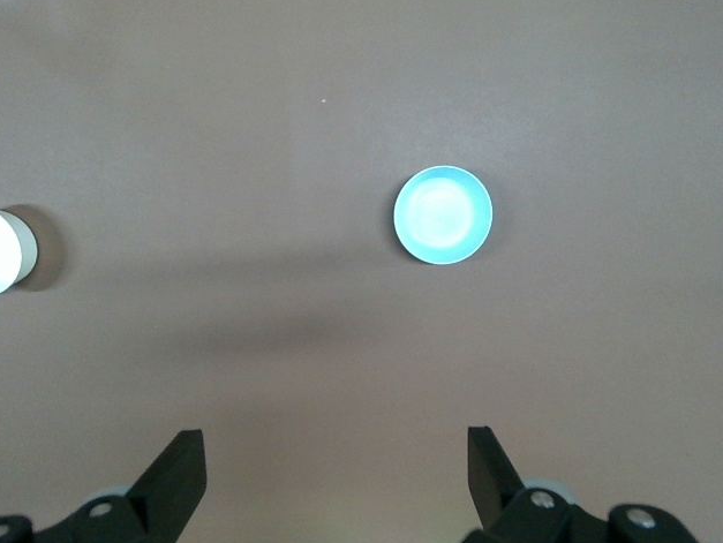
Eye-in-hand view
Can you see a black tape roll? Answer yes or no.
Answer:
No.
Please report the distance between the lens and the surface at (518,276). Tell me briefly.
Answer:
Along the camera's viewing axis, the surface at (518,276) is 59.1 cm out.
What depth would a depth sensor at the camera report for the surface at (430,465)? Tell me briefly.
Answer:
The surface at (430,465) sits 63.8 cm from the camera.
